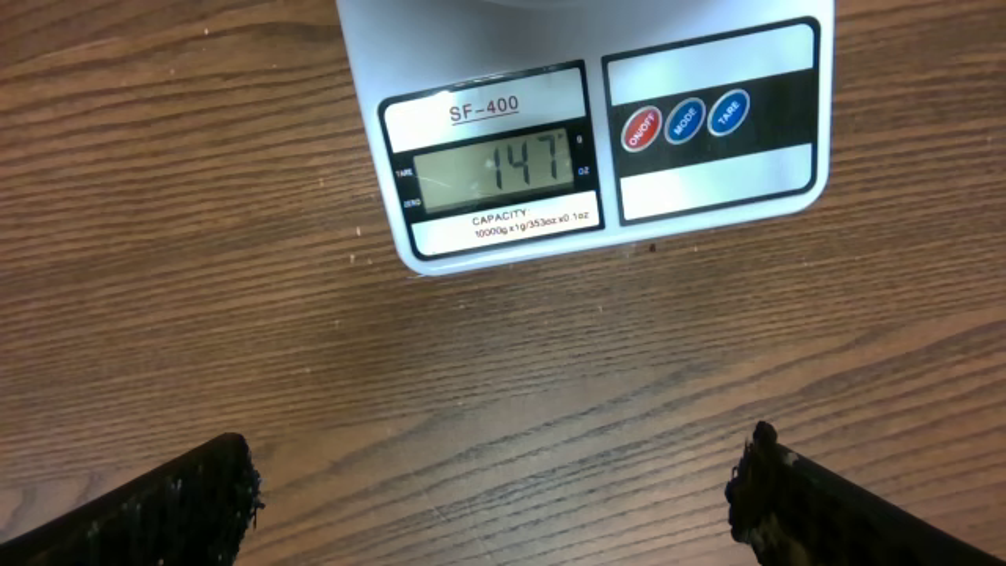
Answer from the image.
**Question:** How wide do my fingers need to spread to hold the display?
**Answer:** 18 mm

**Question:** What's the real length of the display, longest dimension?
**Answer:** 52 mm

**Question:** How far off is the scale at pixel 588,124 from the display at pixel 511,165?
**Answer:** 29 mm

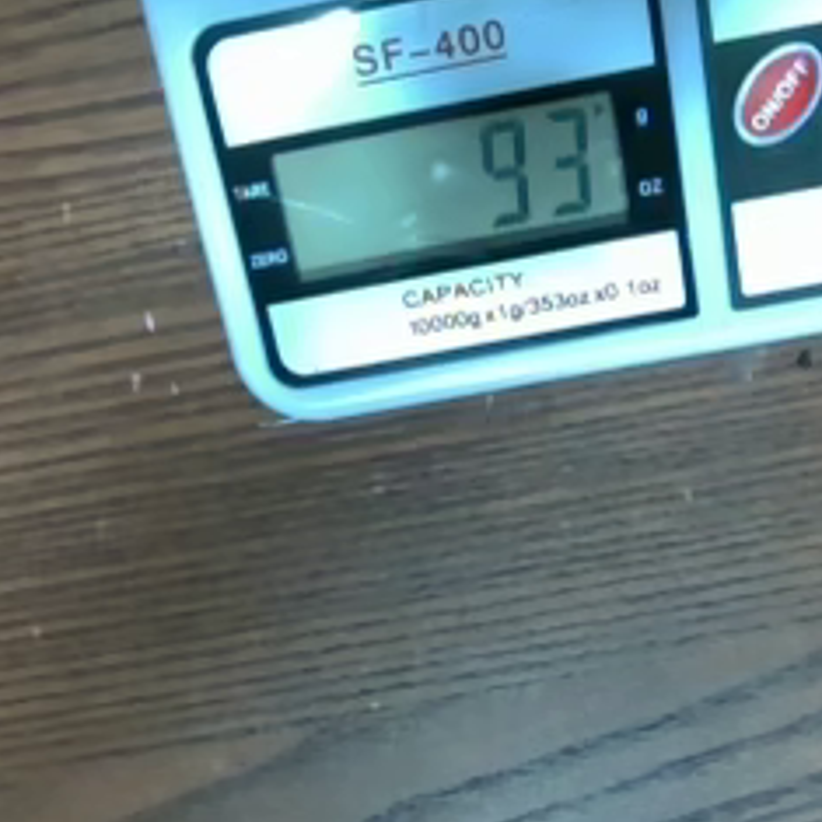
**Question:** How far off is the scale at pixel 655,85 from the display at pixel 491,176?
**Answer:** 28 mm

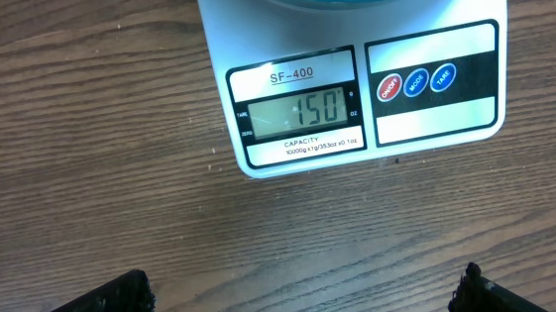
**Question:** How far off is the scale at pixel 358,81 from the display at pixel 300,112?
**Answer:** 35 mm

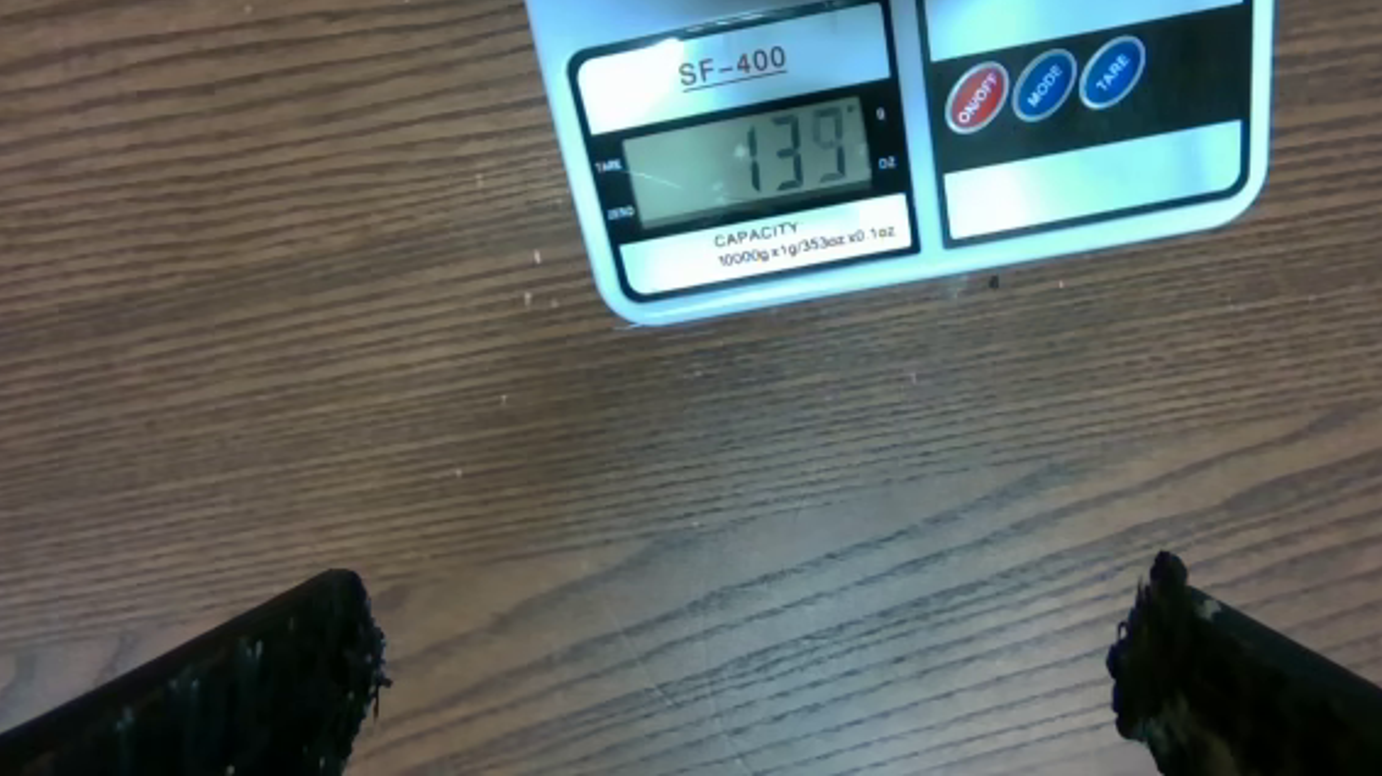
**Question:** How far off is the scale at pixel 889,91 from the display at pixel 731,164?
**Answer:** 37 mm

